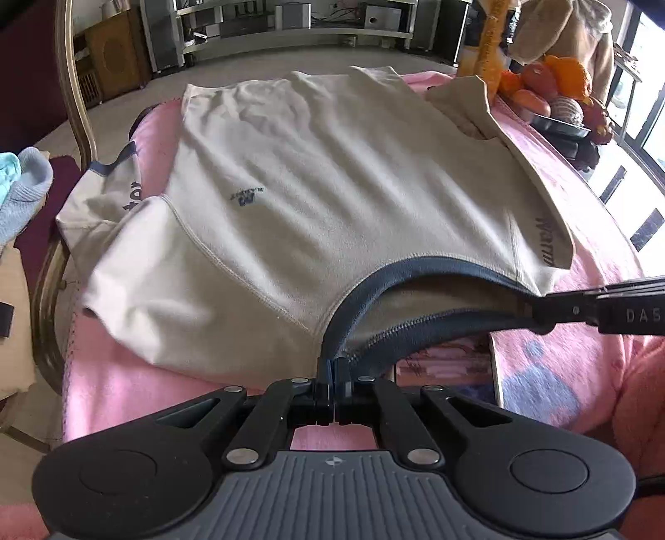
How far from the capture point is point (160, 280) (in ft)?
0.73

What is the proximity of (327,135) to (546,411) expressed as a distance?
36.0 cm

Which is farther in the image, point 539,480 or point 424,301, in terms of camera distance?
point 424,301

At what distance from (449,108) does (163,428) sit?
514 millimetres

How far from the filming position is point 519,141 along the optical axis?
39.7 centimetres

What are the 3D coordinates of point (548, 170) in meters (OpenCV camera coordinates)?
(0.321, -0.186, 0.358)

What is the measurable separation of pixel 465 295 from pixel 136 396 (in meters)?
0.25

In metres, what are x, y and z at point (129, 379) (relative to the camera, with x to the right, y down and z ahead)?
(-0.149, 0.062, 0.182)

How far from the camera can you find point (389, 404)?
8.5cm

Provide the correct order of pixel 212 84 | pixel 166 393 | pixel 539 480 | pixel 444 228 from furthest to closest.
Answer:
pixel 212 84 > pixel 444 228 > pixel 166 393 > pixel 539 480

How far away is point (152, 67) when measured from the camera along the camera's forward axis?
1394mm

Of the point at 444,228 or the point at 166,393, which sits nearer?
the point at 166,393

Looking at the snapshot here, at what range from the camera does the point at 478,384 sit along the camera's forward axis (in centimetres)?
19.4

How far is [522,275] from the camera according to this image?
0.23 meters

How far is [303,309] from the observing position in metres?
0.21

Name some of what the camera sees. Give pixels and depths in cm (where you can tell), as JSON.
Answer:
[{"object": "chair", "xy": [79, 104]}, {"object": "fruit tray", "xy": [560, 124], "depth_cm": 41.2}, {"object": "cream sweatshirt", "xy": [315, 178], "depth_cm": 29.2}]

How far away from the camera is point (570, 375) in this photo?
19.6 centimetres

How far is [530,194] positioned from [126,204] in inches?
17.72
